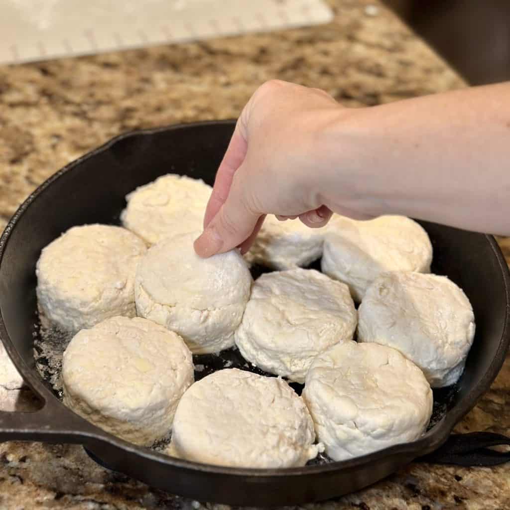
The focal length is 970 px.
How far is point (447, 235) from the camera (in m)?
0.599
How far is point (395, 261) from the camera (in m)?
0.575
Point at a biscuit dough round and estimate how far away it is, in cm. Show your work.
Pixel: (243, 423)
Edges: (176, 416), (312, 429)
Apparent size = √((312 − 176)² + (429 − 416)²) = 137 px
Real size ≈ 6.7 cm
Distance from the camera = focal length × real size ÷ apparent size = 970 × 6.7 ÷ 137 = 47.4 cm
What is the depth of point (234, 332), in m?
0.546
